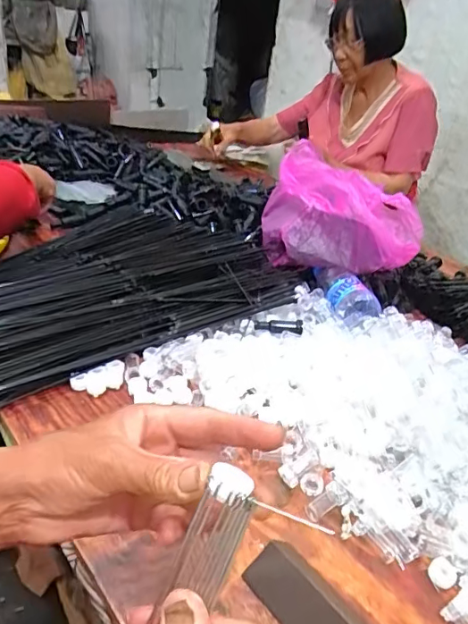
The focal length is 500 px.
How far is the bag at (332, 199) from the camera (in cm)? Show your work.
Endpoints: (261, 221), (422, 222)
Actual span: about 27.4 cm
Span in the image = sqrt((422 - 261)^2 + (222 - 221)^2) = 161 px
Depth = focal length * actual span / span in the image = 500 * 27.4 / 161 = 85.1 cm
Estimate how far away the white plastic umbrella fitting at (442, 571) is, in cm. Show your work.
Endpoints: (431, 561), (454, 586)
Actual span: about 2.9 cm
Span in the image = sqrt((454 - 431)^2 + (586 - 561)^2) = 34 px
Depth = focal length * actual span / span in the image = 500 * 2.9 / 34 = 42.6 cm
